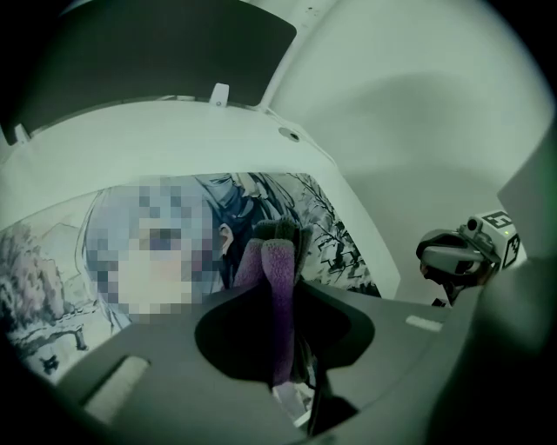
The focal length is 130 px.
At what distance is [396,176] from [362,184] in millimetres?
111

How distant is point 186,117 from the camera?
18.1cm

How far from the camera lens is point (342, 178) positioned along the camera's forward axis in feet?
1.120

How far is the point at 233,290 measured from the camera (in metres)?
0.077

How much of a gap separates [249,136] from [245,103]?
16.0 centimetres

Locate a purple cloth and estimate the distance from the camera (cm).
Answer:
(278, 266), 9.3 cm

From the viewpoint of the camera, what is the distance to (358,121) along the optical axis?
1.135 feet

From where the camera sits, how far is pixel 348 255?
0.638 ft

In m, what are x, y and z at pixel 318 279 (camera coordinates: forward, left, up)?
(0.147, -0.046, -0.072)

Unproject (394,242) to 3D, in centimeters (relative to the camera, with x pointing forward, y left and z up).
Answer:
(33.3, -36.0, -7.0)

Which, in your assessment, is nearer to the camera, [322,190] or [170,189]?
[170,189]

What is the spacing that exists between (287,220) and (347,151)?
44.3 centimetres

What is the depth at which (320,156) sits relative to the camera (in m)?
0.347

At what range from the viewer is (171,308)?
2.89 inches

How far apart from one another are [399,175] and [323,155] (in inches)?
9.58

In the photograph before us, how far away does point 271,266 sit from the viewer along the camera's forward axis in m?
0.093

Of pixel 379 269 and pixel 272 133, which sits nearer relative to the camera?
pixel 379 269

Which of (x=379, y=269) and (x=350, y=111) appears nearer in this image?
(x=379, y=269)
